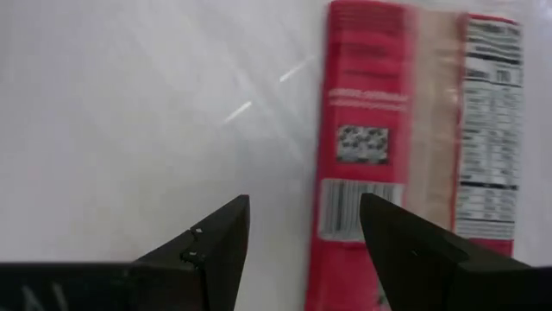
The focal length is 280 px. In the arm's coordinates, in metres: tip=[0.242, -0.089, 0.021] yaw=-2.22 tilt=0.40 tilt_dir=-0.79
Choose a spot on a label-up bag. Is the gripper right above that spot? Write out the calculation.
Label-up bag: at (405, 130)
Going straight down, the gripper lands at: (296, 197)
Gap right in the image: about 0.049 m
Gap up in the image: about 0.032 m
Image right, in the arm's axes = (cos(yaw), sin(yaw)) = (cos(-2.22), sin(-2.22)) = (-0.605, -0.797)
Image up, in the arm's axes = (-sin(yaw), cos(yaw)) = (0.797, -0.605)
Move = gap right * image right + gap up * image up = 0.049 * (-0.605, -0.797) + 0.032 * (0.797, -0.605) = (-0.004, -0.058) m
New position = tip + move = (0.242, -0.089) + (-0.004, -0.058) = (0.238, -0.147) m
Distance to move = sqrt((-0.004)^2 + (-0.058)^2) = 0.058 m
Lined up (within 0.02 m)? 0.058 >= 0.02, so no
